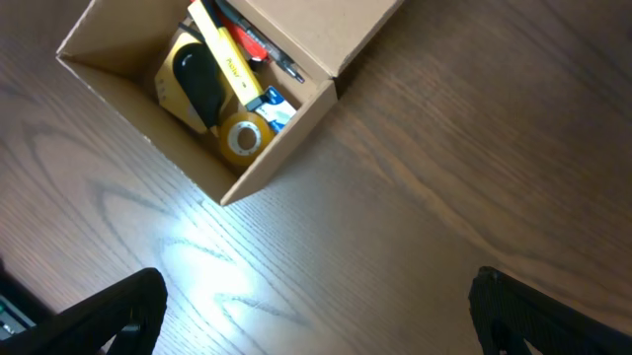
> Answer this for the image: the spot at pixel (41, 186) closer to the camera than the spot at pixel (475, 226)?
No.
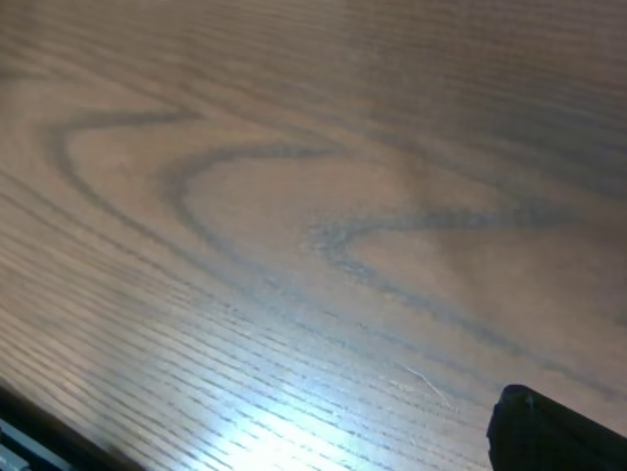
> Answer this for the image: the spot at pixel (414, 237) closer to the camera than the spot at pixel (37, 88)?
Yes.
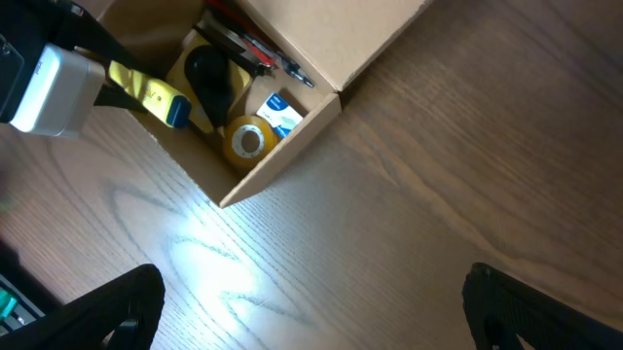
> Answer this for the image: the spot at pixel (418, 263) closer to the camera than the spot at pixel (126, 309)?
No.
